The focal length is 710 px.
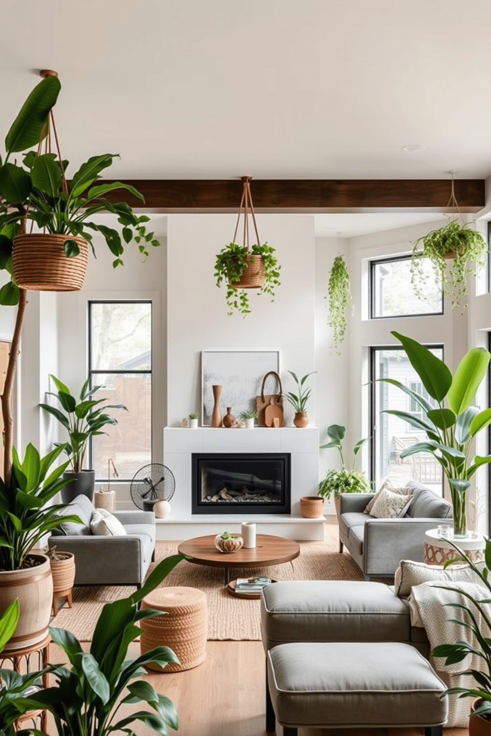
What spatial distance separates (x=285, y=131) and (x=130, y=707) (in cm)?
325

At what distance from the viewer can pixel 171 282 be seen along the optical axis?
7316 millimetres

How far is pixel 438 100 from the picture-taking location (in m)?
3.70

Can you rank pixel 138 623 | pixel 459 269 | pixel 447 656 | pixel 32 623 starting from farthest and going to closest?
pixel 459 269, pixel 138 623, pixel 447 656, pixel 32 623

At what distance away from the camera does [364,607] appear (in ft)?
10.7

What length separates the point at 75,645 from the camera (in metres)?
2.23

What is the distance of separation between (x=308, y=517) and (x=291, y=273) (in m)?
2.49

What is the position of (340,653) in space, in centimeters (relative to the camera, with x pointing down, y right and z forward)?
(117, 39, 290)

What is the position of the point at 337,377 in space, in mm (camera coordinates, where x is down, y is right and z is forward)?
(107, 1076, 8250)

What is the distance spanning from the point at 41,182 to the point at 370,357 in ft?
20.6

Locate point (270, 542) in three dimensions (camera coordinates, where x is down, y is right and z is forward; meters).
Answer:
(1.45, 0.20, 5.90)

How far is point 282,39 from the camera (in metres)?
2.98

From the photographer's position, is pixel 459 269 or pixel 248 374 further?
pixel 248 374

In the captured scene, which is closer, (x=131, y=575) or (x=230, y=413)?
(x=131, y=575)

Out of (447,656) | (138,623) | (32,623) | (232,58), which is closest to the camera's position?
(32,623)

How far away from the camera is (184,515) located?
7152 mm

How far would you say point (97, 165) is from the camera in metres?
2.32

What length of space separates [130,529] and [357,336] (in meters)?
3.64

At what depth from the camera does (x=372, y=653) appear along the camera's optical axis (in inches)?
115

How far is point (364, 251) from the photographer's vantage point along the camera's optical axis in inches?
316

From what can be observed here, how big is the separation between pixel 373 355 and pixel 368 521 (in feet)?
10.3

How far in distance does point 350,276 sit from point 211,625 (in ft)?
15.4

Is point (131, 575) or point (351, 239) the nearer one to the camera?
point (131, 575)
